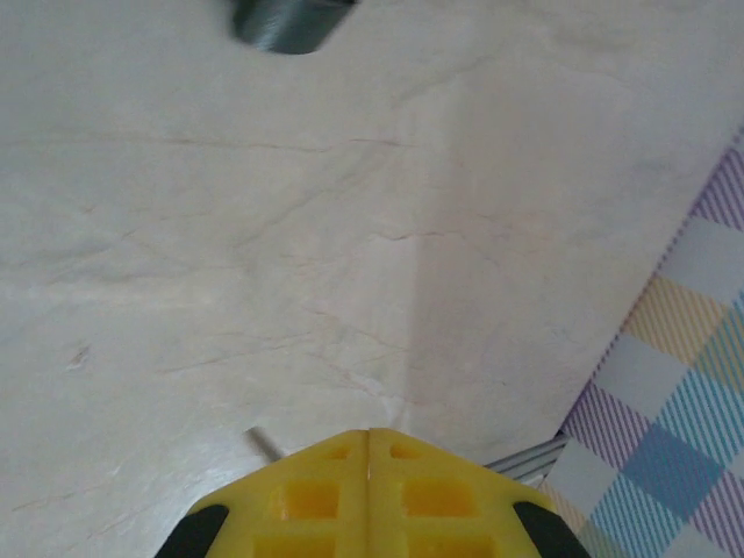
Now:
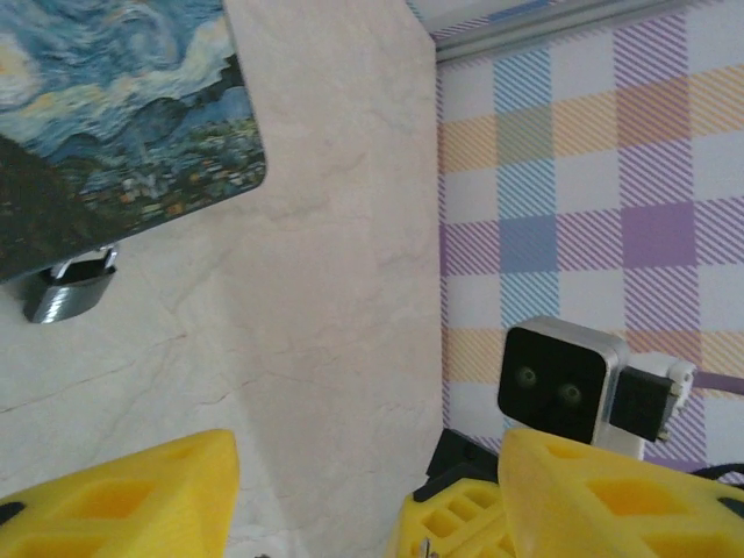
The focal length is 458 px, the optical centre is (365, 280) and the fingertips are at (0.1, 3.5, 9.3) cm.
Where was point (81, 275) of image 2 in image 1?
out of view
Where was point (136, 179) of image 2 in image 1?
out of view
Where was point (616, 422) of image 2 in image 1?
out of view
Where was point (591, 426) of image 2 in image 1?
out of view
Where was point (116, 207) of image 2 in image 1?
out of view
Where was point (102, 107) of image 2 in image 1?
out of view
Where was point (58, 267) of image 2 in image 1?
out of view
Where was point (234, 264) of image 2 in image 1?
[484, 78]
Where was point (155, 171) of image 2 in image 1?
out of view
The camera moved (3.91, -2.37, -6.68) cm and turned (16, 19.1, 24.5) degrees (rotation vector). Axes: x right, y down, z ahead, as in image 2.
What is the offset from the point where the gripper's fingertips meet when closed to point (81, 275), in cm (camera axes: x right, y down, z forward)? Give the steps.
Same point in image 1: out of view, so can't triangulate
Estimated depth ≈ 19.8 cm
Right of the camera = (x - centre x) * depth / focal length = (81 - 365) * 19.8 / 458 = -12.3 cm
Down from the camera = (y - centre y) * depth / focal length = (275 - 280) * 19.8 / 458 = -0.2 cm
From the fingertips = (right, down, depth) - fingertips = (-12.3, -0.2, 19.8) - (0.1, 3.5, 9.3) = (-12.4, -3.7, 10.5) cm
Between the fingers? no
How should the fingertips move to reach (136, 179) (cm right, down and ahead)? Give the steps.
Same point in image 1: out of view, so can't triangulate
Estimated depth ≈ 17.2 cm
Right of the camera = (x - centre x) * depth / focal length = (136 - 365) * 17.2 / 458 = -8.6 cm
Down from the camera = (y - centre y) * depth / focal length = (179 - 280) * 17.2 / 458 = -3.8 cm
From the fingertips = (right, down, depth) - fingertips = (-8.6, -3.8, 17.2) - (0.1, 3.5, 9.3) = (-8.7, -7.3, 7.9) cm
Between the fingers? no
